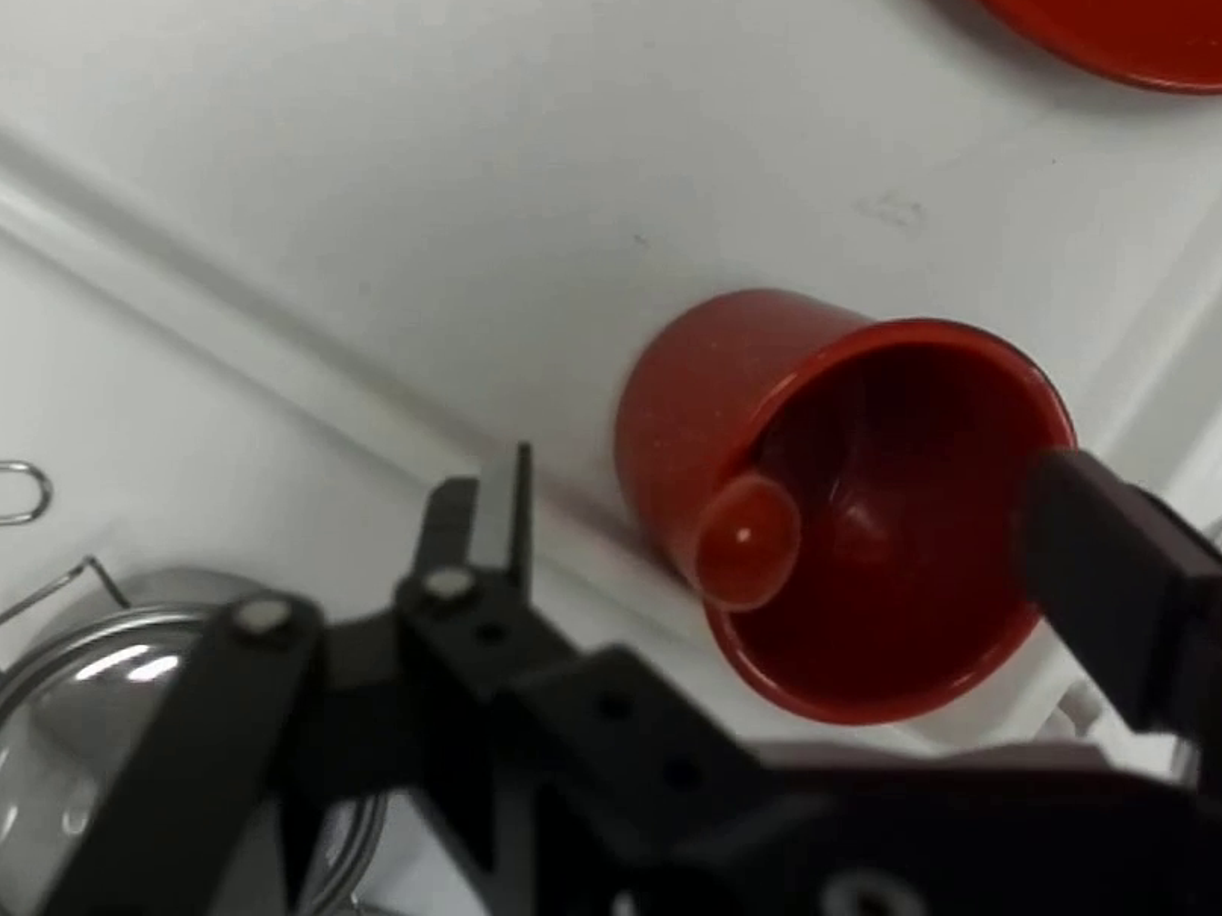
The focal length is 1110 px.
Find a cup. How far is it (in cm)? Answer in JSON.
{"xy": [832, 433], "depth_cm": 30.3}
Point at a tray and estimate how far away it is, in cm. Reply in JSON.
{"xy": [402, 100], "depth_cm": 26.6}
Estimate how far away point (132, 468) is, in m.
0.27
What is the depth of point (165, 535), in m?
0.27
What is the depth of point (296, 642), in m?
0.11
